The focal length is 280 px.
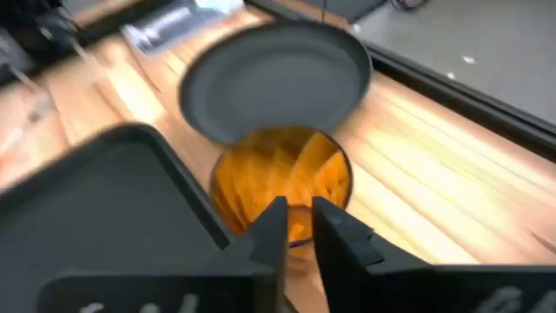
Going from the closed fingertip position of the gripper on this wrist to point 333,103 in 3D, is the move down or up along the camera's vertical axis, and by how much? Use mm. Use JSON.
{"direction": "up", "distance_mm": 86}

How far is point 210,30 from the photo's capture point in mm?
522

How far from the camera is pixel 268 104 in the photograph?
373mm

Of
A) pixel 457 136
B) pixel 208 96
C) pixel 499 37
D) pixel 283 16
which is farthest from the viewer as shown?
pixel 499 37

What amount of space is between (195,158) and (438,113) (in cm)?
29.1

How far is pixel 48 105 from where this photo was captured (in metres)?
0.464

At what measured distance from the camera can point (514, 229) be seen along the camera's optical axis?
23.9 centimetres

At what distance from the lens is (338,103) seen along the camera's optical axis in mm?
350

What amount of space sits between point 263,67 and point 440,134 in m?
0.256

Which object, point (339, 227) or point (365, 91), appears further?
point (365, 91)

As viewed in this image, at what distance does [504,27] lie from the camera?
6.140 ft

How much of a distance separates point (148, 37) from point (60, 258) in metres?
0.419

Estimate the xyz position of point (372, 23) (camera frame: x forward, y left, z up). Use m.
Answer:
(2.150, -0.730, 1.031)

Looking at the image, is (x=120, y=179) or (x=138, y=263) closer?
(x=138, y=263)

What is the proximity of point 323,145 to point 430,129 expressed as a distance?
19.5 centimetres

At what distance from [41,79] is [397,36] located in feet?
6.860

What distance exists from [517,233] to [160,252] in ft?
1.050

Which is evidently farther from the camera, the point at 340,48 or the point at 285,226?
the point at 340,48

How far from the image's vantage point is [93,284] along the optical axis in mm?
34

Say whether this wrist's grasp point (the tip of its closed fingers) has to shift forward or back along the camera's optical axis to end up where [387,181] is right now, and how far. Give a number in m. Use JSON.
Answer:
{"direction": "forward", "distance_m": 0.174}

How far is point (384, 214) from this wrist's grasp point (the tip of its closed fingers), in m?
0.182

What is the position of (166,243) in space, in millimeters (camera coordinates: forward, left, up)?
(278, 109, -85)

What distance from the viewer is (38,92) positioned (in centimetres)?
49.2

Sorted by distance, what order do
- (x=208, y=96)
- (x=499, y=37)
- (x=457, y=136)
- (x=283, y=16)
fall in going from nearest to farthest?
(x=457, y=136), (x=208, y=96), (x=283, y=16), (x=499, y=37)

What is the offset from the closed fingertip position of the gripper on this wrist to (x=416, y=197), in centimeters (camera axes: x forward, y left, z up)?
(15.9, -12.3, -2.0)

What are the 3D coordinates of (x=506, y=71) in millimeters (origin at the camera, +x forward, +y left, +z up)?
(1642, -1352, 504)

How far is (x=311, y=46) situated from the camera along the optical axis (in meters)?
0.423
